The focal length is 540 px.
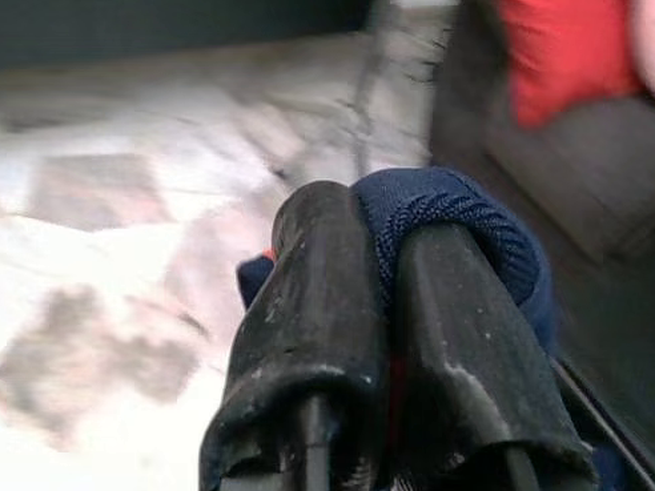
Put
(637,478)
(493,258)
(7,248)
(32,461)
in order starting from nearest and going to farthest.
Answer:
(493,258) → (637,478) → (32,461) → (7,248)

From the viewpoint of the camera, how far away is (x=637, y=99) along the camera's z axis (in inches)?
34.83

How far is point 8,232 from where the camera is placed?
3.524 feet

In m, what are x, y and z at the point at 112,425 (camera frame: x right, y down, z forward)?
(-0.334, 0.280, 0.846)

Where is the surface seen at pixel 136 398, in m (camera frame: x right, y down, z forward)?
(-0.309, 0.248, 0.881)

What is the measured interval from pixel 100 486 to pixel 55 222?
55.6 centimetres

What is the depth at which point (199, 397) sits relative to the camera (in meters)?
0.898

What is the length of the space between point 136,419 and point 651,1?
103.3cm

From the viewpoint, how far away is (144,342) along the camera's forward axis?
0.951 m

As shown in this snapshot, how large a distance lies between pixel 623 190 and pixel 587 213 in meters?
0.072

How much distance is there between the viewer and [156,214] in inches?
45.81

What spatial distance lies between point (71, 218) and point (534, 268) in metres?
1.181

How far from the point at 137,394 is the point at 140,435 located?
0.233ft

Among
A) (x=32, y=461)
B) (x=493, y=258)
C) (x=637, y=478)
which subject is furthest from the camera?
(x=32, y=461)

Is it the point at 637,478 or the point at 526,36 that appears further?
the point at 526,36

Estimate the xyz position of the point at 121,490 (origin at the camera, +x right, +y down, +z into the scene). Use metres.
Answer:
(-0.298, 0.355, 0.785)

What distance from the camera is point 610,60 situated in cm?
86.6

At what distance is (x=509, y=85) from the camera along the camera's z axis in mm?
963

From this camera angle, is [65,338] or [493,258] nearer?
[493,258]

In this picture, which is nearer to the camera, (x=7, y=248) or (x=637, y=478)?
(x=637, y=478)

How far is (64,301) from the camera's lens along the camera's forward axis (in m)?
0.984

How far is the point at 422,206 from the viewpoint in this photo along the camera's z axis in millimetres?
72

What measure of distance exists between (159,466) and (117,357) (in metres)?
0.208
